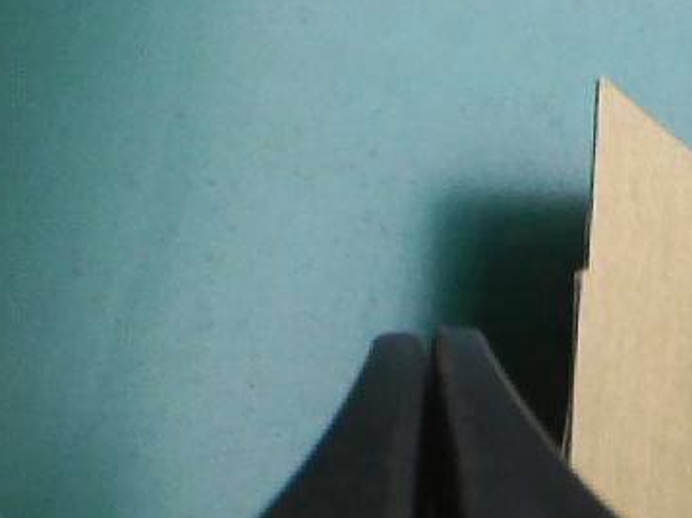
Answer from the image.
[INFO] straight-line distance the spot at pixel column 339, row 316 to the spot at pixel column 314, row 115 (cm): 7
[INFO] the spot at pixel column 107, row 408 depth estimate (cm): 27
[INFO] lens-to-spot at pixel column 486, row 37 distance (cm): 34
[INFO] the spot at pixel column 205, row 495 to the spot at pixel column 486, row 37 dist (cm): 18
